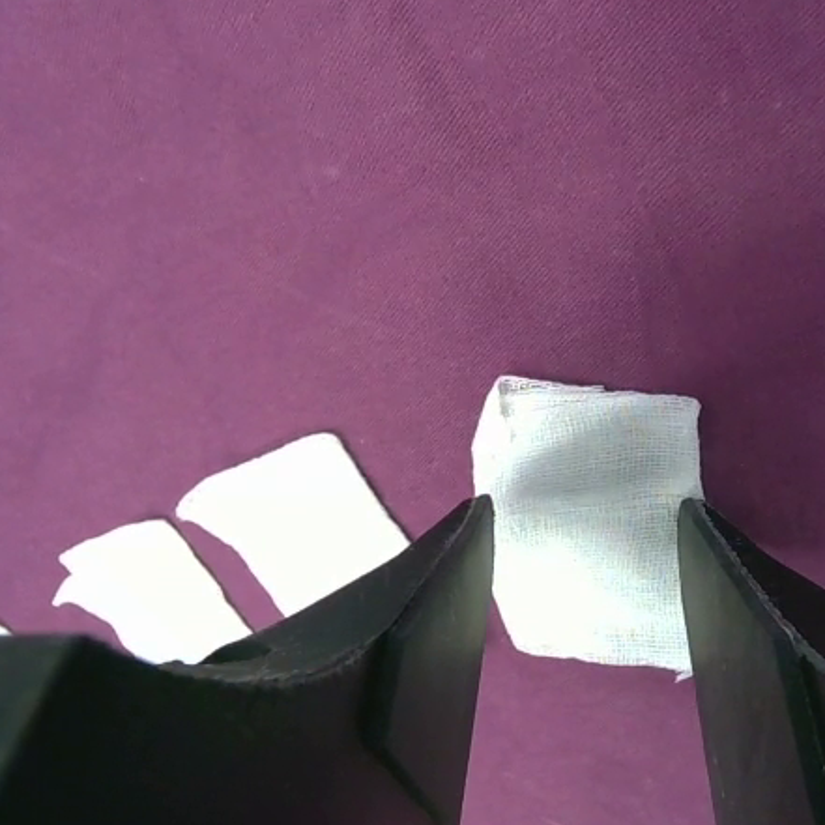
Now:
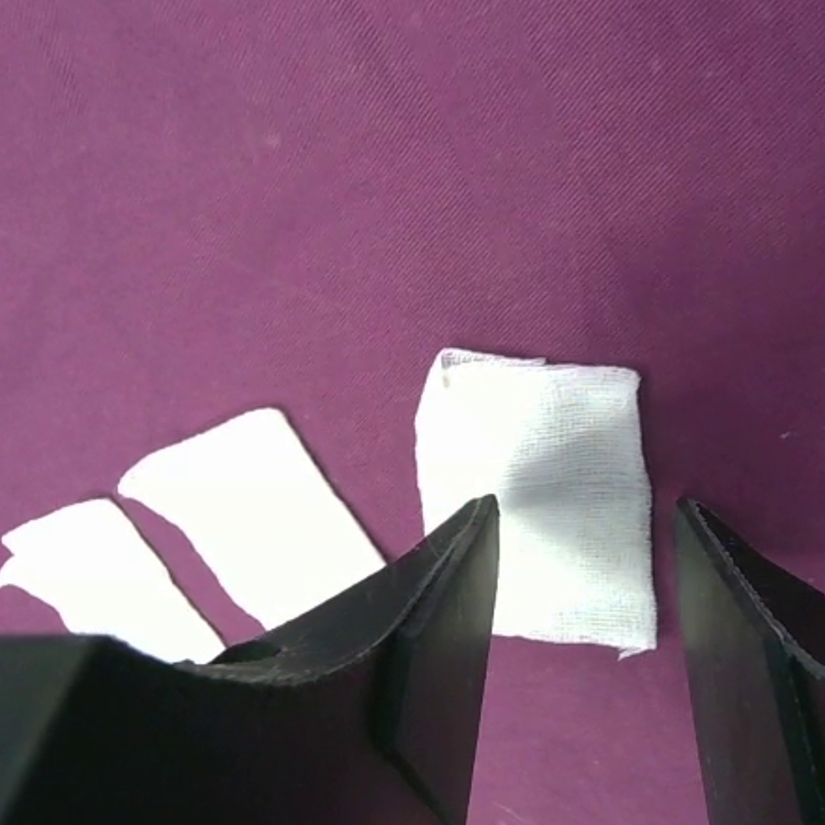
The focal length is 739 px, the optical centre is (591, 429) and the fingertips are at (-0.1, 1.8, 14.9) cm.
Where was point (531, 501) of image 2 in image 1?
[585, 524]
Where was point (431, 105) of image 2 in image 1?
[492, 136]
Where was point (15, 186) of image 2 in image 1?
[76, 217]
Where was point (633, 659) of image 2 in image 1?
[689, 681]
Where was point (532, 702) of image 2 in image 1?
[585, 721]
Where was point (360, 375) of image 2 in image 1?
[416, 400]
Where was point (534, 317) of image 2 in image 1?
[593, 344]
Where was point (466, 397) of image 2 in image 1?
[524, 423]
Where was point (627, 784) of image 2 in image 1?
[680, 802]
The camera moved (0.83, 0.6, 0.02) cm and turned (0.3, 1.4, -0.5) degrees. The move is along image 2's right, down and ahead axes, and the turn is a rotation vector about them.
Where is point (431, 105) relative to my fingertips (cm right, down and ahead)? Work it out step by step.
In image 1: (492, 136)
Lens distortion: small
With the camera's turn undone = (492, 136) rotated by (-0.3, -1.4, 0.5) degrees = (476, 139)
Shift in x = 476 - 431 = 45 px
Pixels from centre = 476 - 591 = -115 px
Depth = (focal length · move right - pixels from centre · move ahead) / shift = (739 · 0.83 - (-115) · 0.02) / 45 = (613.37 - (-2.3)) / 45 = 615.67 / 45 = 13.7 cm
Right of the camera = (x - centre x) · depth / focal length = (431 - 591) · 13.7 / 739 = -3.0 cm
Down from the camera = (y - centre y) · depth / focal length = (105 - 429) · 13.7 / 739 = -6.0 cm
From the fingertips = (right, down, depth) - fingertips = (-3.0, -6.0, 13.7) - (-0.1, 1.8, 14.9) = (-2.9, -7.8, -1.2) cm
Between the fingers? no
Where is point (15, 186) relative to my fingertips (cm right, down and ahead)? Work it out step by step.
In image 1: (76, 217)
Lens distortion: small
With the camera's turn undone = (76, 217) rotated by (-0.3, -1.4, 0.5) degrees = (51, 213)
Shift in x = 51 - 15 = 36 px
Pixels from centre = 51 - 591 = -540 px
Depth = (focal length · move right - pixels from centre · move ahead) / shift = (739 · 0.83 - (-540) · 0.02) / 36 = (613.37 - (-10.8)) / 36 = 624.17 / 36 = 17.3 cm
Right of the camera ≈ -13.7 cm
Down from the camera ≈ -5.8 cm
From the fingertips = (right, down, depth) - fingertips = (-13.7, -5.8, 17.3) - (-0.1, 1.8, 14.9) = (-13.6, -7.6, 2.4) cm
Between the fingers? no
